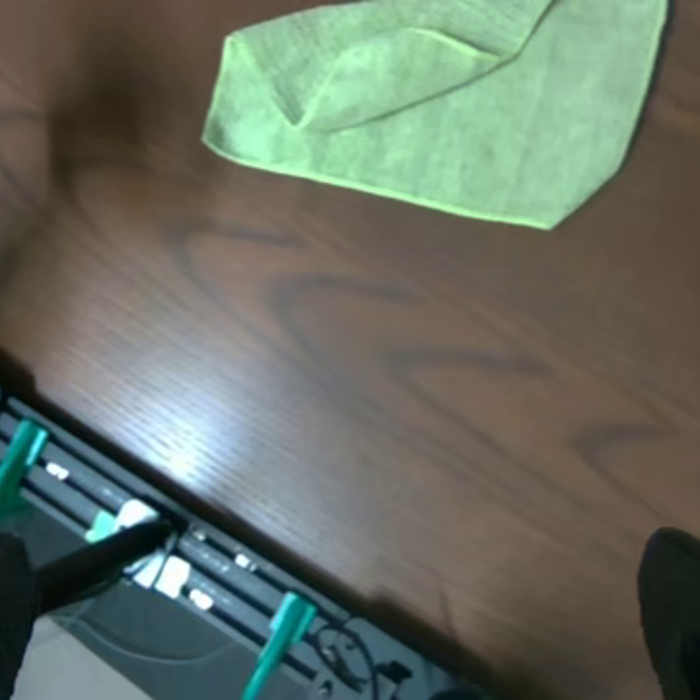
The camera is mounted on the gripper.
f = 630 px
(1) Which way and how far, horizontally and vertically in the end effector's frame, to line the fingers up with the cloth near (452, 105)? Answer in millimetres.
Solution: Right by 87 mm / up by 41 mm.
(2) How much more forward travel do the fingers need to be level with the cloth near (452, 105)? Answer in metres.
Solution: 0.412 m.
